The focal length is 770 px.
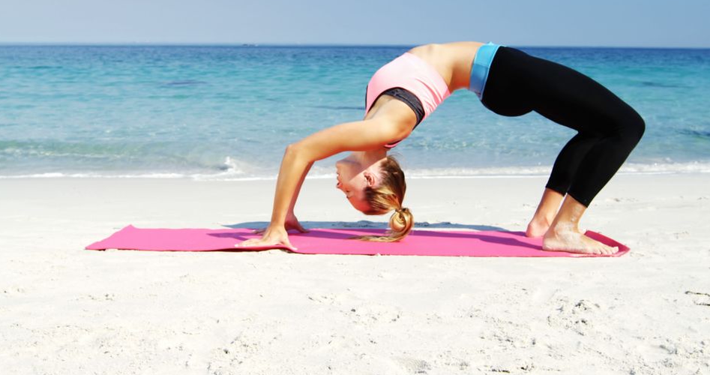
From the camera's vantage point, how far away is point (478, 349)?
7.56 ft

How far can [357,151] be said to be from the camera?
12.1 ft

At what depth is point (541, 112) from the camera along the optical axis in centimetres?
370

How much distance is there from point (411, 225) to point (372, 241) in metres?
0.24

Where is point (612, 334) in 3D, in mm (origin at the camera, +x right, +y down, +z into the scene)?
(814, 466, 2420)

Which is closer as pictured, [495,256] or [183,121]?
[495,256]

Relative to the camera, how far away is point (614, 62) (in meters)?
37.9

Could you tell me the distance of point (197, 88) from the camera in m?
17.5

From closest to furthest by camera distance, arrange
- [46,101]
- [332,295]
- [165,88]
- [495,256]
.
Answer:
[332,295] < [495,256] < [46,101] < [165,88]

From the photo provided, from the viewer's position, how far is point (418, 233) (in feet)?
13.8

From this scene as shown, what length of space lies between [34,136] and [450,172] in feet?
17.7

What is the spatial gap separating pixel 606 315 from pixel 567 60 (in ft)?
134

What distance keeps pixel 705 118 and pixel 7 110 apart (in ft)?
37.8

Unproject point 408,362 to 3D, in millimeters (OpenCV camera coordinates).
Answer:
(153, 504, 2210)

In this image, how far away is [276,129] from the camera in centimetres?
1081

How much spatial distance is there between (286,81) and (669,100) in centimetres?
939

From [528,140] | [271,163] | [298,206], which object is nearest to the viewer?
[298,206]

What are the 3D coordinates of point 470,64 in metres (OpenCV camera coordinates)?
(0.56, -0.59, 3.68)

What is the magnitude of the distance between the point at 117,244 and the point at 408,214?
143 centimetres

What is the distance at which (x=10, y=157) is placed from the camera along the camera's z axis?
817 cm

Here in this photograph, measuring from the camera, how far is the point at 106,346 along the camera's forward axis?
91.5 inches

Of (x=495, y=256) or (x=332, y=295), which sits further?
(x=495, y=256)

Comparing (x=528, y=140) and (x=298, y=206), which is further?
(x=528, y=140)
